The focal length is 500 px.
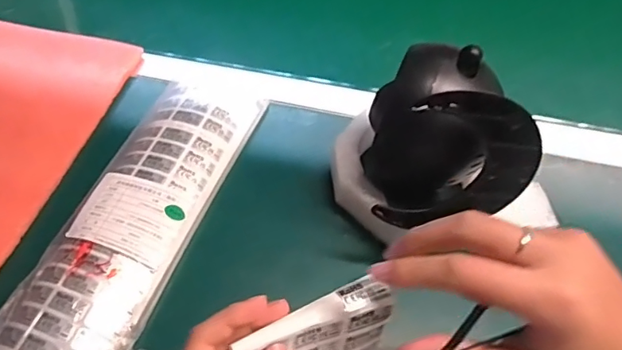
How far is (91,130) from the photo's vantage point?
50.5 centimetres

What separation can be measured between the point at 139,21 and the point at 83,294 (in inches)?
37.20

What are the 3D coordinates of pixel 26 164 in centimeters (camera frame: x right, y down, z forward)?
(-29.1, -1.1, 46.4)

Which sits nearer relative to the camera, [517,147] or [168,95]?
[517,147]

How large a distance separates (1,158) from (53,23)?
798 millimetres

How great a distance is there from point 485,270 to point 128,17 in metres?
1.125

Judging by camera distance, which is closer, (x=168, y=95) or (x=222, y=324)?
(x=222, y=324)

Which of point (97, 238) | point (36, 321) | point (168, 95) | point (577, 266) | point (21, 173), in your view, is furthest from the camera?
point (168, 95)

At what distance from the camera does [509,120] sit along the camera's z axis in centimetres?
36.0

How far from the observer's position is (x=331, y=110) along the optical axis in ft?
1.742

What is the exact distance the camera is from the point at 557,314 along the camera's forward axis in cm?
23.4

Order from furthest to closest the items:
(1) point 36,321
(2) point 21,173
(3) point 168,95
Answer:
1. (3) point 168,95
2. (2) point 21,173
3. (1) point 36,321

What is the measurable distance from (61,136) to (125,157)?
0.299ft

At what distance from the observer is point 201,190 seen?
451mm

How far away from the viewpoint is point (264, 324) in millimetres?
282

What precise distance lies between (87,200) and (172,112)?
12.8cm

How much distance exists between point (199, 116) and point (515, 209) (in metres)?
0.295

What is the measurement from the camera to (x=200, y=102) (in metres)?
0.504

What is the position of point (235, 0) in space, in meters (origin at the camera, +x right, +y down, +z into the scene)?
(-0.169, -0.375, 1.070)

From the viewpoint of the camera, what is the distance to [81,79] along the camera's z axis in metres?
0.536

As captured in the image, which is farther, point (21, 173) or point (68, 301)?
point (21, 173)

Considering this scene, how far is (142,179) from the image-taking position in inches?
17.19

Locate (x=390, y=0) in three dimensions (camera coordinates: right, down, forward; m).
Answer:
(0.134, -0.318, 0.962)
